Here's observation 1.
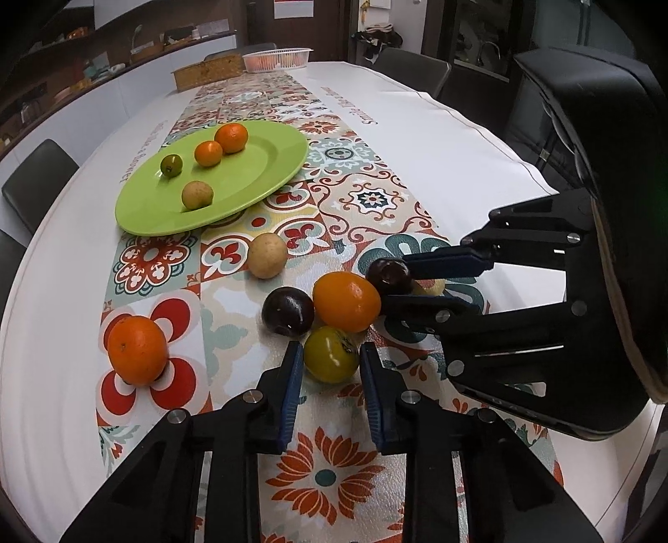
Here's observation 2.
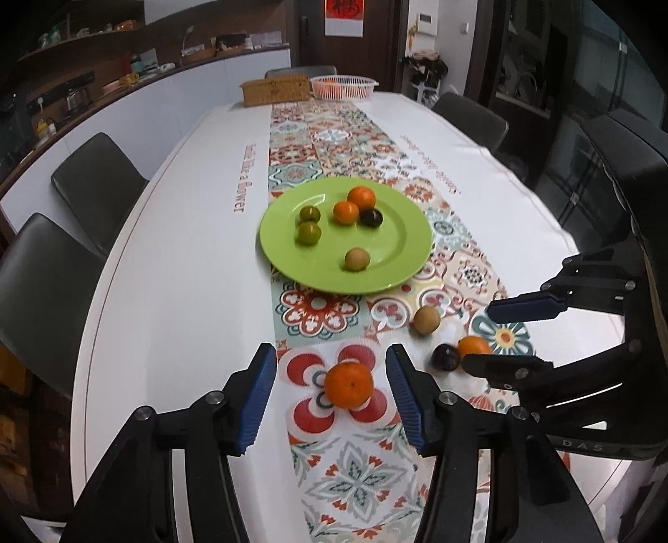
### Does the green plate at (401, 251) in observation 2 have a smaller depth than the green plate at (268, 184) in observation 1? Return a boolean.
False

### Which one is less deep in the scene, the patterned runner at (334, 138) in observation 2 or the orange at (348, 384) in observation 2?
orange

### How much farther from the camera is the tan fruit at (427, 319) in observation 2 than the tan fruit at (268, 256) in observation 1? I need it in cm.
8.6

